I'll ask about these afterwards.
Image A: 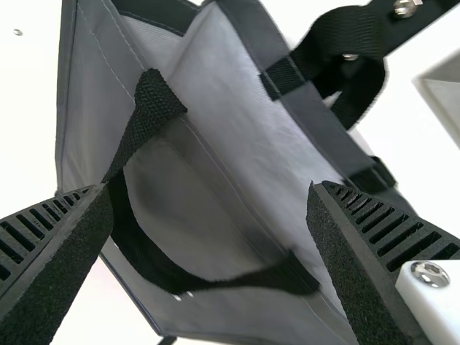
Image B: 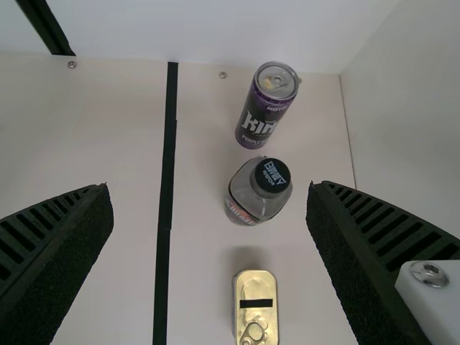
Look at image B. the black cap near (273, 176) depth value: 0.290 meters
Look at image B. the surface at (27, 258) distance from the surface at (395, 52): 0.473 meters
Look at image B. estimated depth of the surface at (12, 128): 0.432 meters
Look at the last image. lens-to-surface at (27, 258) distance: 0.072 meters
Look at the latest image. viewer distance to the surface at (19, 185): 0.409 meters
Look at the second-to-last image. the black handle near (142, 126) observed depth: 0.151 meters
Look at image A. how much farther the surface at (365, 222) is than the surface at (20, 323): 0.024 meters
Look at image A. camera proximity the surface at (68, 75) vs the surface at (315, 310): the surface at (315, 310)
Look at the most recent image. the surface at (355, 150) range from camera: 0.491 meters
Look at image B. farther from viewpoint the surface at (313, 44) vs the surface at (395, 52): the surface at (313, 44)
